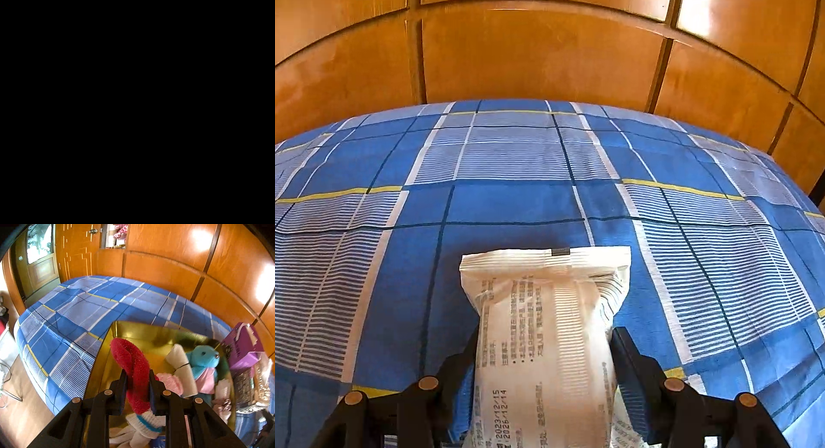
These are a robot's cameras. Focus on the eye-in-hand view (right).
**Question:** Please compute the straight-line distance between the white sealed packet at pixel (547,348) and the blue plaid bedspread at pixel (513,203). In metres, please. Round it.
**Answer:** approx. 0.12 m

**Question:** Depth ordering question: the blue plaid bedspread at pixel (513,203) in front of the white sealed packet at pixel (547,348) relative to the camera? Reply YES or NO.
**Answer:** NO

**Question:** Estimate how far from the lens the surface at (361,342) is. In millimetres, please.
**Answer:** approx. 99 mm

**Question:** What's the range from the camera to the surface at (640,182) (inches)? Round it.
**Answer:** approx. 9 in

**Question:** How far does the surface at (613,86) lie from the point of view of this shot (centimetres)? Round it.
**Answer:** approx. 39 cm

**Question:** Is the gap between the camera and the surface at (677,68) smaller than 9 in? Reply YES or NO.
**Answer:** NO

